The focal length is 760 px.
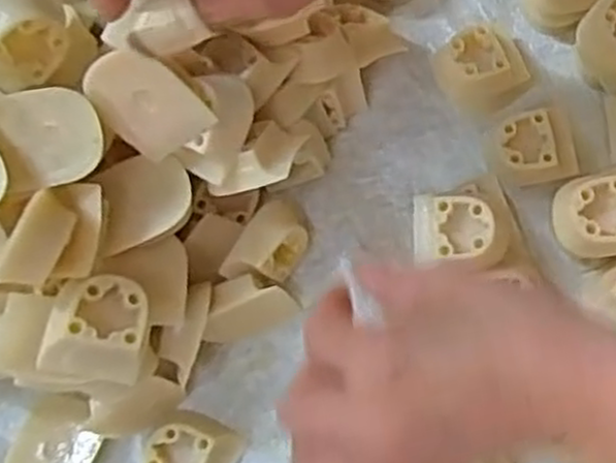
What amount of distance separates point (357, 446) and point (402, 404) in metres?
0.03

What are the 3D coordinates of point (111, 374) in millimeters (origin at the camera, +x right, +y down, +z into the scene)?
(-78, 59, 346)

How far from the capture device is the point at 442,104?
420mm

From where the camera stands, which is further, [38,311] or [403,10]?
[403,10]

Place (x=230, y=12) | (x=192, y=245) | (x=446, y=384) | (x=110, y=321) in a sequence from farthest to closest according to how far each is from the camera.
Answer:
(x=192, y=245) → (x=110, y=321) → (x=230, y=12) → (x=446, y=384)

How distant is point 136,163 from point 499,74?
18.0cm

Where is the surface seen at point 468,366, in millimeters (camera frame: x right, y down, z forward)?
(53, 44, 248)

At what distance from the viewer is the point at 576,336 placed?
251mm

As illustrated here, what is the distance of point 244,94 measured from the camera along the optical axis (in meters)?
0.35

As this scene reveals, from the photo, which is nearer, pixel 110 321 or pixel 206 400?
pixel 110 321

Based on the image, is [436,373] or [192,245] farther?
[192,245]

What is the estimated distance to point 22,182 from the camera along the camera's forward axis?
346 mm

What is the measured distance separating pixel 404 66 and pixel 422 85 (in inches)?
0.56

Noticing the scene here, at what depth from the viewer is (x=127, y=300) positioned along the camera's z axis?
34.7 cm

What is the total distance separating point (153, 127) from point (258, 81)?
0.170ft

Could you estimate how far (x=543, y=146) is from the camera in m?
0.37

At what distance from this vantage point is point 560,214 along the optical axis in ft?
1.10

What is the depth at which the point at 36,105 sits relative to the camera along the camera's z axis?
1.115ft

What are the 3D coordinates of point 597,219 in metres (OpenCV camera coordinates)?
(0.132, -0.005, 0.329)

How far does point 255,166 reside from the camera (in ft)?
1.13

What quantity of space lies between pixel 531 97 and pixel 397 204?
0.10 meters

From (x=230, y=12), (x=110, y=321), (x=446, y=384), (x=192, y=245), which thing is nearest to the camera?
(x=446, y=384)

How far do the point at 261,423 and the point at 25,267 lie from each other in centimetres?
14.0
